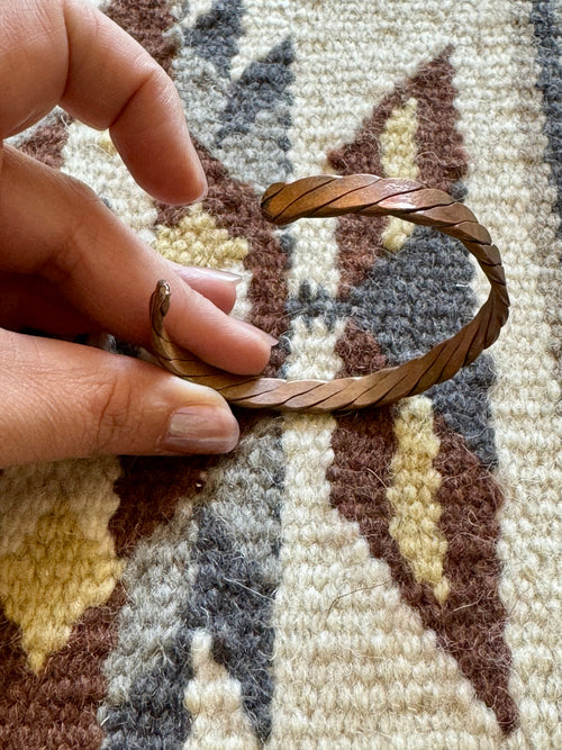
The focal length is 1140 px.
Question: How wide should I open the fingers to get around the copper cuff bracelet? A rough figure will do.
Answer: 6 centimeters

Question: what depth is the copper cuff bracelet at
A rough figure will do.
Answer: 21 centimeters

